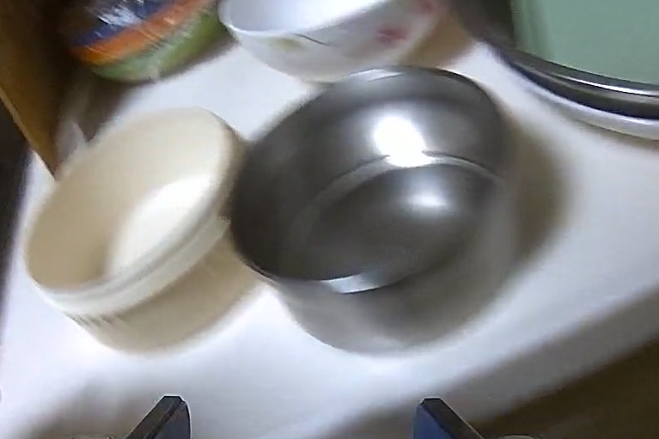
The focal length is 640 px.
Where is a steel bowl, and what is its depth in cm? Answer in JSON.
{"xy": [375, 204], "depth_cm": 28.6}
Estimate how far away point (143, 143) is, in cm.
32.6
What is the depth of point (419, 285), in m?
0.203
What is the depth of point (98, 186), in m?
0.332
